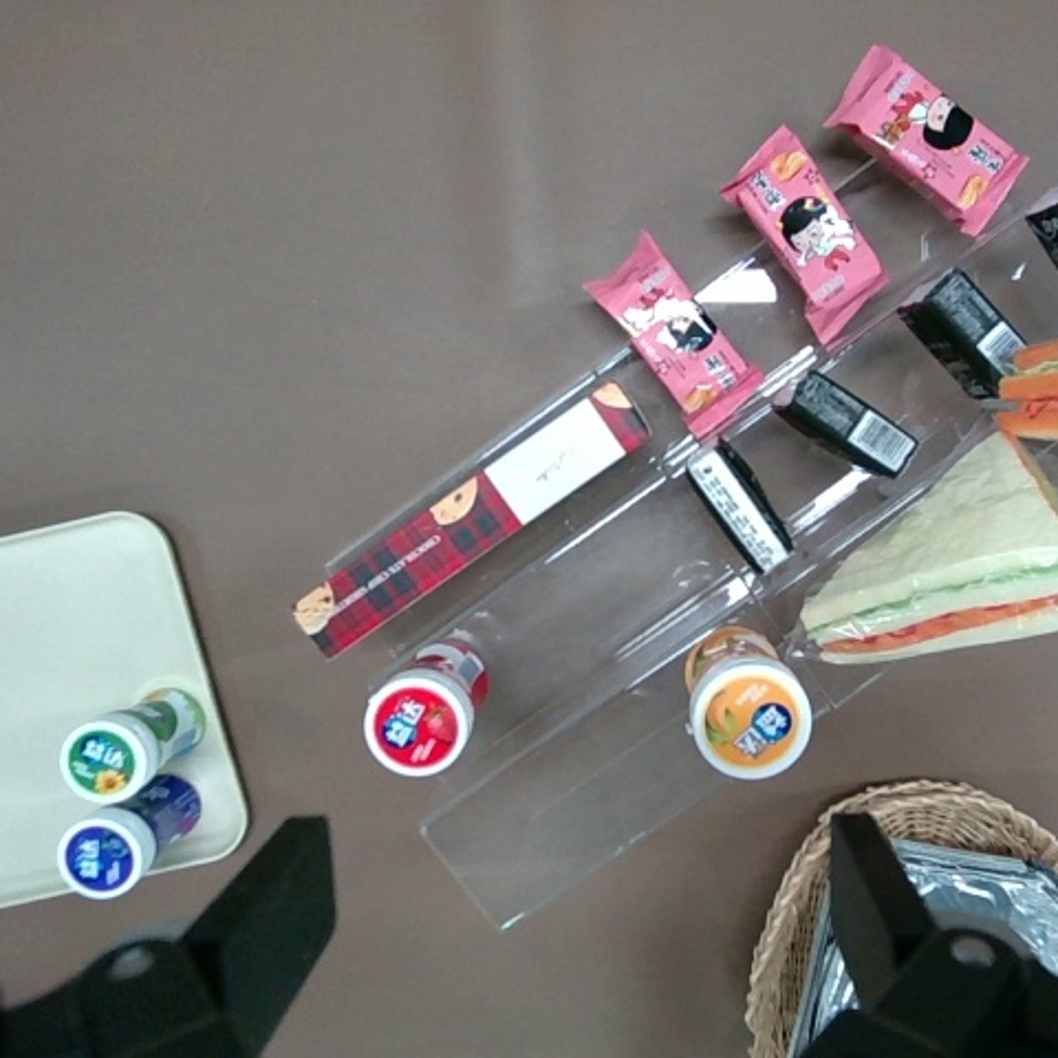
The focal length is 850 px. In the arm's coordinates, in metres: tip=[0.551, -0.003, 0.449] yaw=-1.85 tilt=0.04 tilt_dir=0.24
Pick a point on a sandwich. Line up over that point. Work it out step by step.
Sandwich: at (981, 563)
Spot straight below the gripper: (643, 543)
Offset right in the image ≈ 0.155 m
Offset up in the image ≈ 0.013 m (measured in the arm's xy plane; from this camera angle, the point appears below the landing spot)
Image right, in the arm's axes = (cos(yaw), sin(yaw)) = (cos(-1.85), sin(-1.85)) = (-0.276, -0.961)
Image up, in the arm's axes = (-sin(yaw), cos(yaw)) = (0.961, -0.276)
Move = offset right × image right + offset up × image up = 0.155 × (-0.276, -0.961) + 0.013 × (0.961, -0.276) = (-0.030, -0.153) m
New position = tip + move = (0.551, -0.003) + (-0.030, -0.153) = (0.521, -0.156) m
Length of the move = √((-0.030)² + (-0.153)²) = 0.156 m
Lined up to begin with (within 0.02 m)? 0.156 ≥ 0.02, so no
